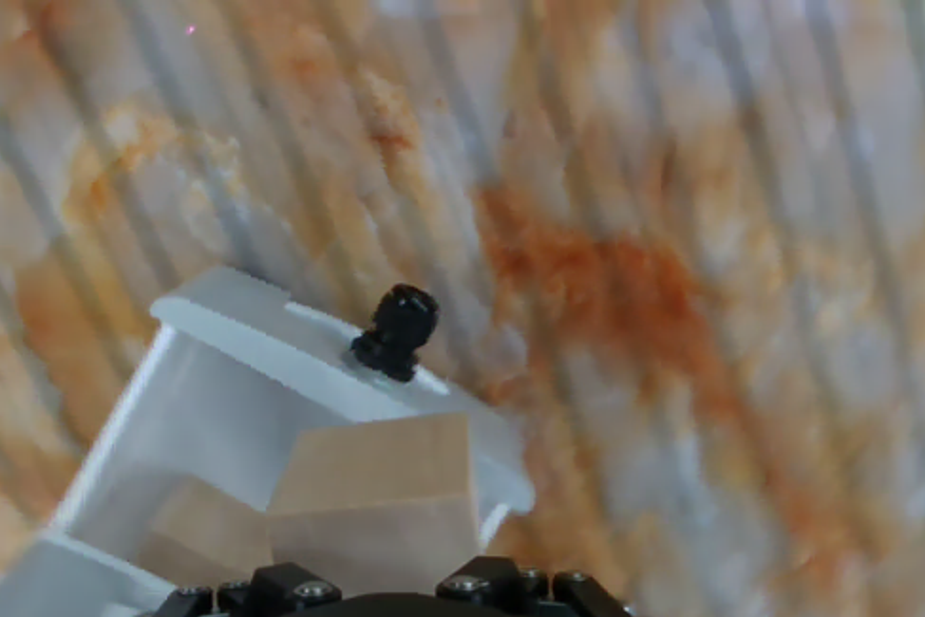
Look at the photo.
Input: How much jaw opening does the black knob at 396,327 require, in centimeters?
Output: 2.4 cm.
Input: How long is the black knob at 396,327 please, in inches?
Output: 1.4 in.
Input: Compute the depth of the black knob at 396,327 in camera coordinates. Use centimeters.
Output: 34.0 cm.
